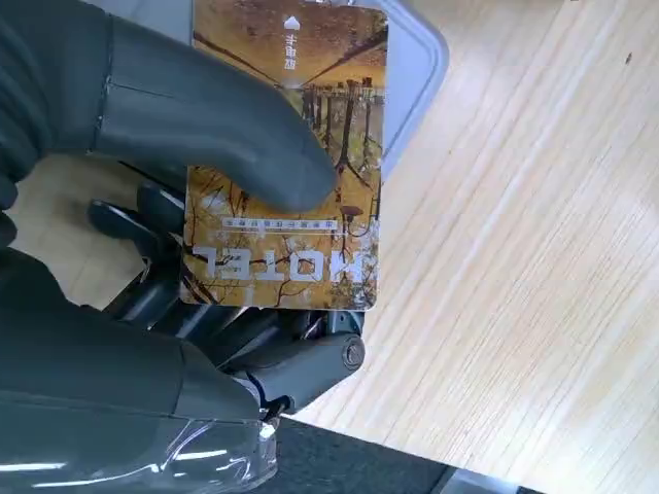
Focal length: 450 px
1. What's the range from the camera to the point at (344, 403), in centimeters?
19.7
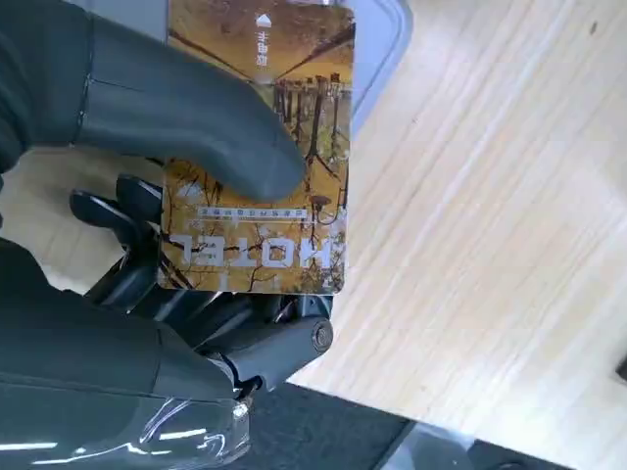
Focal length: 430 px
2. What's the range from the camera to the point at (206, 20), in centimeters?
10.5
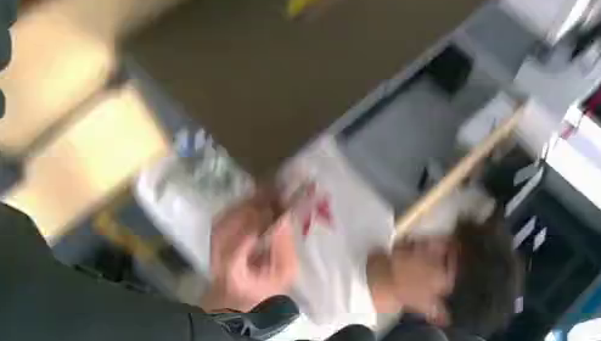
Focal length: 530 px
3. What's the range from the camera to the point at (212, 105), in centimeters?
46.0
